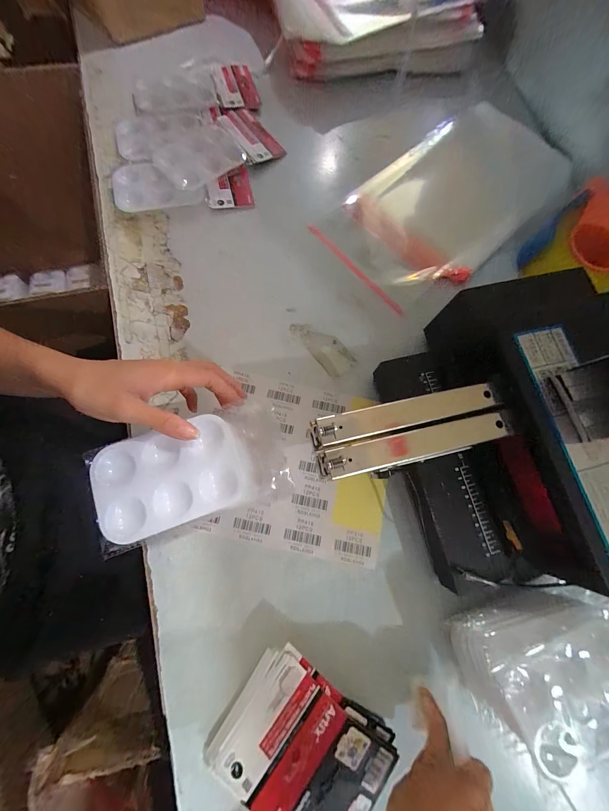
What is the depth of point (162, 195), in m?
0.42
